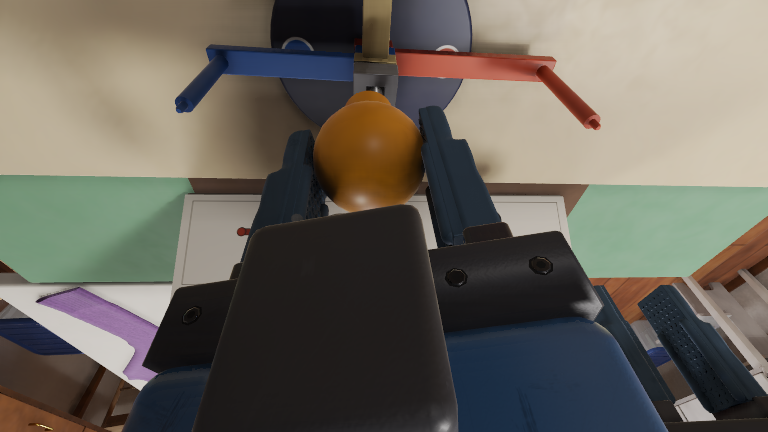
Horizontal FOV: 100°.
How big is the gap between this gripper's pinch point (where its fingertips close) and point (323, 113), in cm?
12.5

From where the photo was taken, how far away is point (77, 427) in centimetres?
159.0

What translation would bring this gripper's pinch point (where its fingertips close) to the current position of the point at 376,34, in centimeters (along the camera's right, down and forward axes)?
(0.2, -7.2, 3.4)

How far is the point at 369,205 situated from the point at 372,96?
0.204 feet

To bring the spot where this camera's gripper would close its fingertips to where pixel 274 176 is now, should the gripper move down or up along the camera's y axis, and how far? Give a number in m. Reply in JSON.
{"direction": "down", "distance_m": 0.019}

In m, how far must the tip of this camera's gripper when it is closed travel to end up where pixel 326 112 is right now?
0.124

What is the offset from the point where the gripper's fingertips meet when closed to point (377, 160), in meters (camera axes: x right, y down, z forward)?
(0.004, 0.014, -0.035)

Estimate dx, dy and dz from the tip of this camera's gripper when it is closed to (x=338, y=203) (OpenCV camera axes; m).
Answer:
(-0.012, 0.029, -0.019)

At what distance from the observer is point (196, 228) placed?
0.334 metres

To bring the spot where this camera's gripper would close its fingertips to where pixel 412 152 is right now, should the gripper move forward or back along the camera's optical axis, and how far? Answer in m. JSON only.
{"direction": "back", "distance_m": 0.028}

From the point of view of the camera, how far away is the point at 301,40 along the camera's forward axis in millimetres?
222

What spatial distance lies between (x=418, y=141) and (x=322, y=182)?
0.140 ft

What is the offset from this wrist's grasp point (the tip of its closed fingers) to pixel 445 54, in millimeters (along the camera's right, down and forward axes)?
(50, -79, 72)

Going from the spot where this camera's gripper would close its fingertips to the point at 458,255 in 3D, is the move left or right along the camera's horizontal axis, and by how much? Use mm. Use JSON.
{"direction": "right", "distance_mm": 24}

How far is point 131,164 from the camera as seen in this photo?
0.308 metres

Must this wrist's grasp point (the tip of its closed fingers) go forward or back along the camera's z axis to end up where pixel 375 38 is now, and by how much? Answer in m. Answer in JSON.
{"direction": "forward", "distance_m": 0.036}

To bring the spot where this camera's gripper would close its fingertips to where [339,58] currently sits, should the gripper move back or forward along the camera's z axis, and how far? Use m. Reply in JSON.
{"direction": "forward", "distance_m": 0.056}

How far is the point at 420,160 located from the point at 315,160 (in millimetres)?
43

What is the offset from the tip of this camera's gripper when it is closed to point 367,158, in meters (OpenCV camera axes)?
(0.001, 0.013, -0.035)

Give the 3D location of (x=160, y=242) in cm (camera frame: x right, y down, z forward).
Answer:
(-27.9, 3.3, 40.2)
